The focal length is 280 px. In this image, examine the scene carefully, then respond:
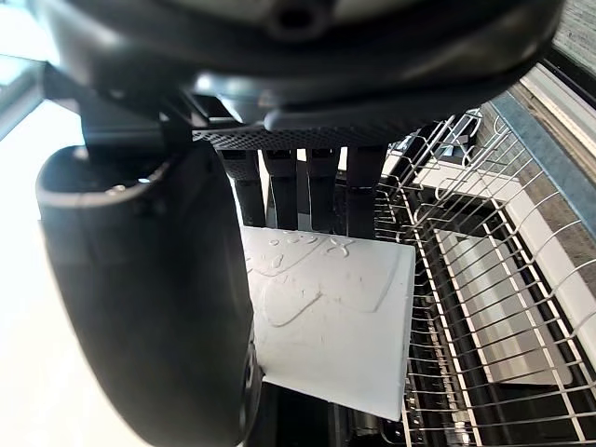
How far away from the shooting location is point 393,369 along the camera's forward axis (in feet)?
0.296

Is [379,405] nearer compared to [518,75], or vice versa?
[518,75]

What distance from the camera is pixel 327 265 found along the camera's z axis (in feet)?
0.369

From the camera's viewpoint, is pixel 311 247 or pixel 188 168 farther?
pixel 311 247

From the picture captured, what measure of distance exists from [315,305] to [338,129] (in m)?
0.062

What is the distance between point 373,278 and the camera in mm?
105

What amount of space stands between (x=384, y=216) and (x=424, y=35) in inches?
23.43

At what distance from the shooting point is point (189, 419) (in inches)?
2.46

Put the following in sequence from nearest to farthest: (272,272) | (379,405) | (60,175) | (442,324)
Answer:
(60,175)
(379,405)
(272,272)
(442,324)

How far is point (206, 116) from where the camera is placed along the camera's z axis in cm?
6.3

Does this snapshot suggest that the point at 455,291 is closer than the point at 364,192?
No

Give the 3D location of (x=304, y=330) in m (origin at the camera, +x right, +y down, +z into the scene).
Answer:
(0.001, 0.036, 0.097)

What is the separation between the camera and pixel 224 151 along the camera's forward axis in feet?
0.351

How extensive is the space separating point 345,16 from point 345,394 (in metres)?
0.098

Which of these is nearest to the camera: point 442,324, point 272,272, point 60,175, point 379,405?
point 60,175

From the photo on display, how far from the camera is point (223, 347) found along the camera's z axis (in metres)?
0.065

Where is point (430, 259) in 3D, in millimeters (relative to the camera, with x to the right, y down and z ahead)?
(256, 67, 558)

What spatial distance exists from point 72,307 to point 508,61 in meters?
0.084

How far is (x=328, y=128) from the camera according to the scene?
6.8 centimetres

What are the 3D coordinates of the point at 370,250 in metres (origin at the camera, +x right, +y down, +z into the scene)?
(0.028, 0.010, 0.116)

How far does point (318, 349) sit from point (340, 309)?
15 mm

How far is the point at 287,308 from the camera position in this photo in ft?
0.339

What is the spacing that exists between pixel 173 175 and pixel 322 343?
0.073 meters
